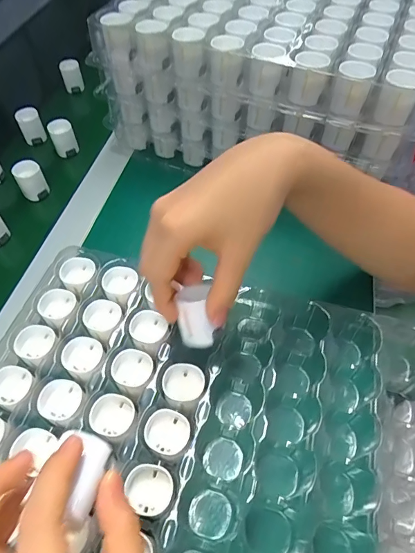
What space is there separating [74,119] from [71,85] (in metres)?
0.053

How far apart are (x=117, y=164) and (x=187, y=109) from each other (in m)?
0.120

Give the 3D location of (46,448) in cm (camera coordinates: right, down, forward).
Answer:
(-11.0, 11.8, 26.4)

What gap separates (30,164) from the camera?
44.4cm

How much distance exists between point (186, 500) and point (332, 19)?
462 millimetres

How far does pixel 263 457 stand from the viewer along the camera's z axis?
288 mm

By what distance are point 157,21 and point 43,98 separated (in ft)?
0.987

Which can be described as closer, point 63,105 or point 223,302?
point 223,302

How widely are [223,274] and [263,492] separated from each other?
161 millimetres

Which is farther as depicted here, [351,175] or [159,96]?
[159,96]

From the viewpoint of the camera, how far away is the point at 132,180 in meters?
0.484

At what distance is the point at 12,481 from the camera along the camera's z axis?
17.4 centimetres

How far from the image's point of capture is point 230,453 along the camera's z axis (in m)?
0.289

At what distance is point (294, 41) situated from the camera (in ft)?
1.181

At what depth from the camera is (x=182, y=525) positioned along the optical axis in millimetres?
262

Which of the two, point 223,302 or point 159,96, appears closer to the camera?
point 223,302

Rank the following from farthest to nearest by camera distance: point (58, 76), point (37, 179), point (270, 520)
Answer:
1. point (58, 76)
2. point (37, 179)
3. point (270, 520)

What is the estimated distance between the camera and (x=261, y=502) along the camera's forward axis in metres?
0.270

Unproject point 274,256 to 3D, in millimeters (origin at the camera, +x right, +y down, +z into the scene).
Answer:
(68, -21, 391)

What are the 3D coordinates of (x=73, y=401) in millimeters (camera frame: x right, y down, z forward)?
(-100, 94, 288)

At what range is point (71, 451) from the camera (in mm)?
184

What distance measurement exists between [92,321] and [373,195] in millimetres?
243

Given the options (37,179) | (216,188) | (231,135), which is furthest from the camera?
(37,179)
